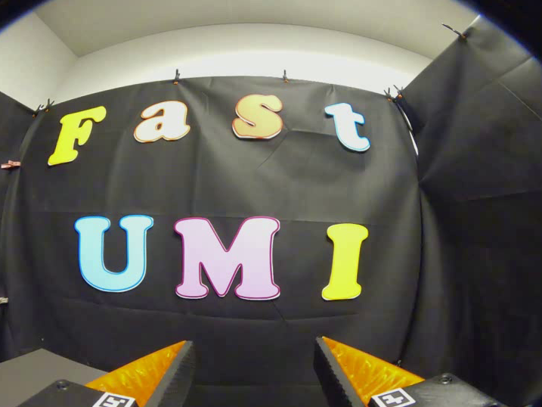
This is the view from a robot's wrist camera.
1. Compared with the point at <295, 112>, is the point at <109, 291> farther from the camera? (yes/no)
No
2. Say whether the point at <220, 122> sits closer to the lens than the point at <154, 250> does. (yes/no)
No
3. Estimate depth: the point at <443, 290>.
Roughly 0.708 metres from the viewpoint.
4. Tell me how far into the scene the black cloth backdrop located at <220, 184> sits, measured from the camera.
0.844 metres, roughly.
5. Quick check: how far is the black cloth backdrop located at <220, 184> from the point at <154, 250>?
Just about 0.344 metres.
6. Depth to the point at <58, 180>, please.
It's roughly 0.764 metres from the lens.
